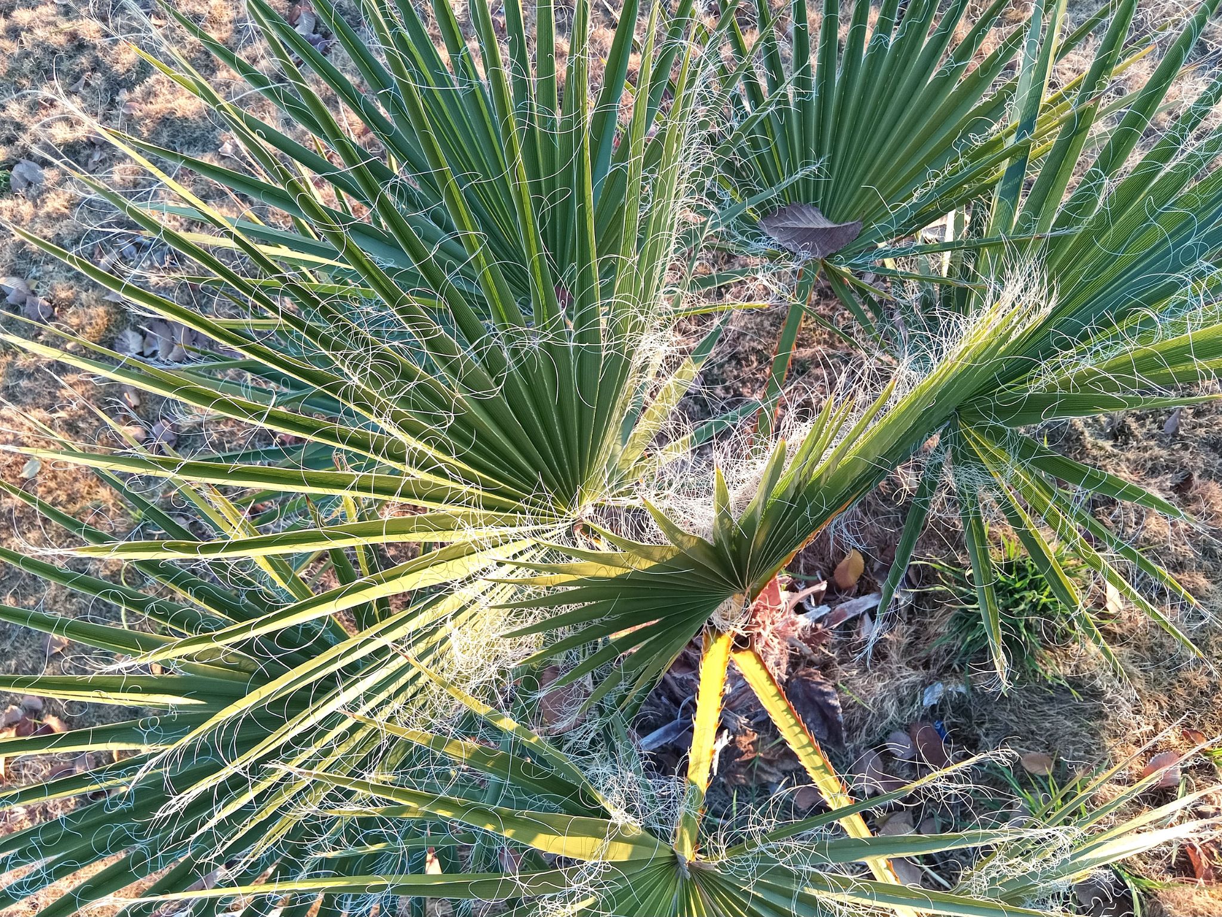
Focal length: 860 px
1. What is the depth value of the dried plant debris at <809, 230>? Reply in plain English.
It's roughly 0.830 metres from the lens.
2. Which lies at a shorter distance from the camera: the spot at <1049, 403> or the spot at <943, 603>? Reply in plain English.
The spot at <1049, 403> is closer.
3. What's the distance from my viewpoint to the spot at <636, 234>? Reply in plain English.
0.642 metres.
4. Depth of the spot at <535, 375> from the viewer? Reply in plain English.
Close to 0.633 metres.
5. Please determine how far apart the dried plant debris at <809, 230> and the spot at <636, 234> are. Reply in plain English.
They're about 0.261 metres apart.
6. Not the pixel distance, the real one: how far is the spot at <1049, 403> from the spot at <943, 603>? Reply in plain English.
Just about 0.427 metres.
